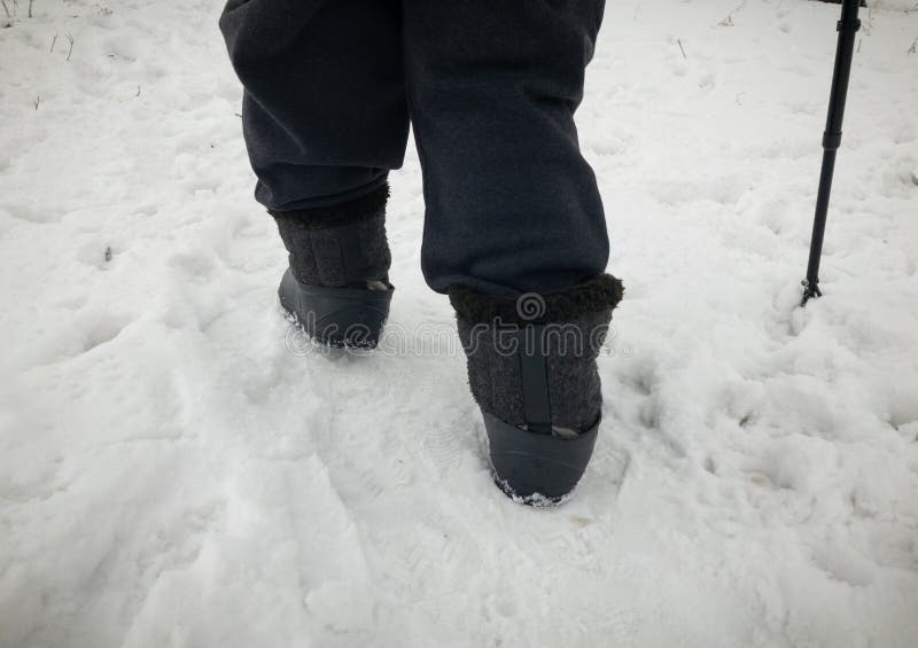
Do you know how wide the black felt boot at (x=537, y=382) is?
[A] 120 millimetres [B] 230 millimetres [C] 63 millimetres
[A] 120 millimetres
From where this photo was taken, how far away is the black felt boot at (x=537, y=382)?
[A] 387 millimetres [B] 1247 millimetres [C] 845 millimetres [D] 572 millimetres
[D] 572 millimetres
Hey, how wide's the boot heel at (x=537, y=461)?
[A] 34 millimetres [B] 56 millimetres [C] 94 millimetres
[C] 94 millimetres
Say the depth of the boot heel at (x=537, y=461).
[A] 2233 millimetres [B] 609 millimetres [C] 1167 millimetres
[B] 609 millimetres
